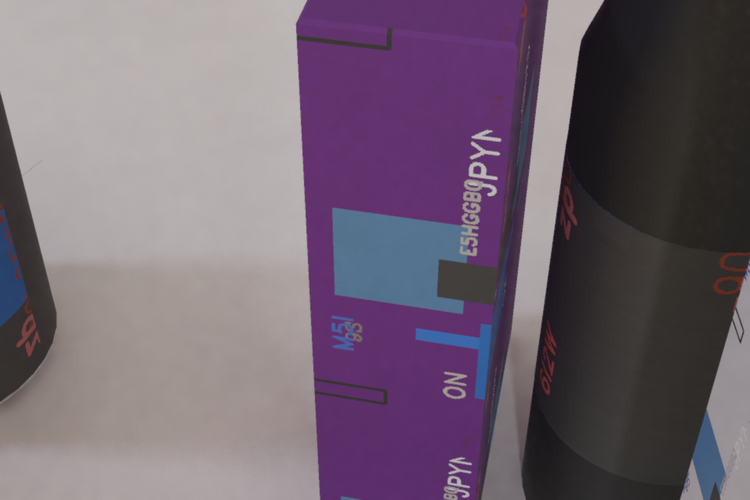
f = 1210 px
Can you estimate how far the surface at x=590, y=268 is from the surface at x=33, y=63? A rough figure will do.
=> approximately 0.30 m
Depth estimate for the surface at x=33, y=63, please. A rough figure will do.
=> approximately 0.49 m
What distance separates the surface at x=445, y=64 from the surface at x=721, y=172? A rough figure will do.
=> approximately 0.06 m
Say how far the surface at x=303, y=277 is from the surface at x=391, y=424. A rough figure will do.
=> approximately 0.12 m
